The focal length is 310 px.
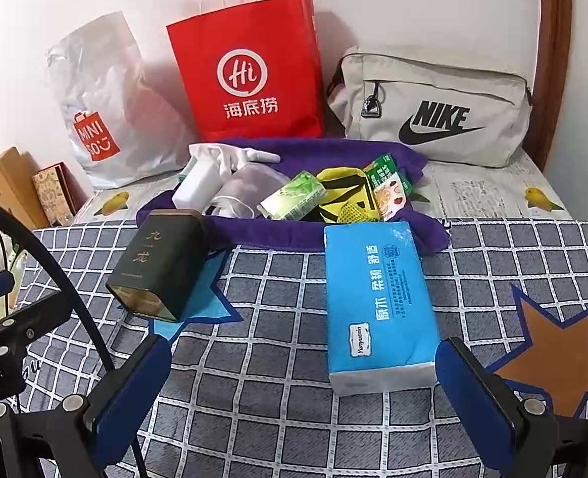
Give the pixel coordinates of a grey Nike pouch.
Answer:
[433, 112]

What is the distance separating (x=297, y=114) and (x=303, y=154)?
0.071 metres

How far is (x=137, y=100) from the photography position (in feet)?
1.457

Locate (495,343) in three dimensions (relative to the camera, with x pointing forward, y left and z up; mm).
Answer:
(242, -194, -100)

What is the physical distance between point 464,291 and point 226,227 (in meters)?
0.282

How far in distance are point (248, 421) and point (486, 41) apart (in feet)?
2.404

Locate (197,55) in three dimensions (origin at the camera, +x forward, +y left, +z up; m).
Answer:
(0.436, 0.161, 0.304)

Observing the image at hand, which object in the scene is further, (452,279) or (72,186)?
(72,186)

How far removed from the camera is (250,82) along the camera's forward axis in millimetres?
464

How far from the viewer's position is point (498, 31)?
423mm

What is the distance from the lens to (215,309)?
1.070ft

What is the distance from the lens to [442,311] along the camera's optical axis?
0.281 m

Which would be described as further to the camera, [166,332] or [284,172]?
[284,172]

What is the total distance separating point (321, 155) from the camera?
1.637 feet

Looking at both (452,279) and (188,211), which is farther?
(188,211)

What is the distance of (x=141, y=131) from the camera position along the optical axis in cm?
47.0

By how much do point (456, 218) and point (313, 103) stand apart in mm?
292

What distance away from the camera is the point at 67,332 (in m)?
0.324
